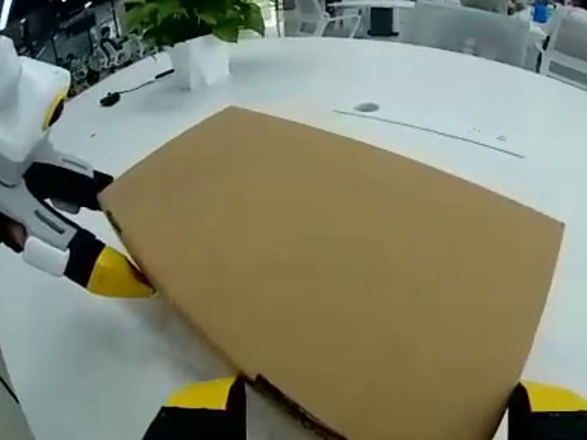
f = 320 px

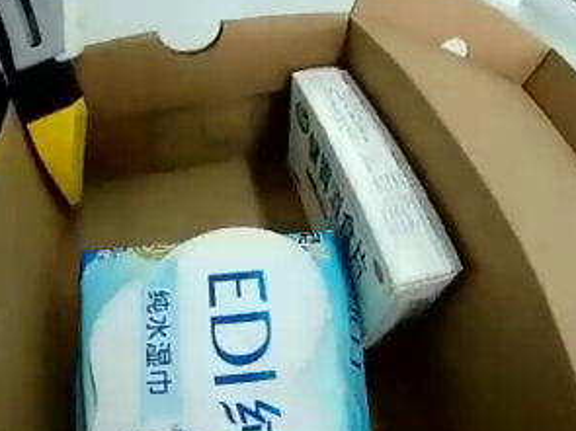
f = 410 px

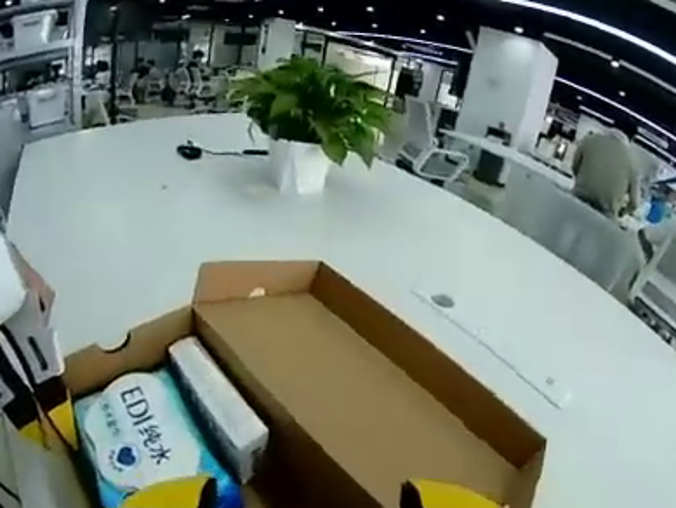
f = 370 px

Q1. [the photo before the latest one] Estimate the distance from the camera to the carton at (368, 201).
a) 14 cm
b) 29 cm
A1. a

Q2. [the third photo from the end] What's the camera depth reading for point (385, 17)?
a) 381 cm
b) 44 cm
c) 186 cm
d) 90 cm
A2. a

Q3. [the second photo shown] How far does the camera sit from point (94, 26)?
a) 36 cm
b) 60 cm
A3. a

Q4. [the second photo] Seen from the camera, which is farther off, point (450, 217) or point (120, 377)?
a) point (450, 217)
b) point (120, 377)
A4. a

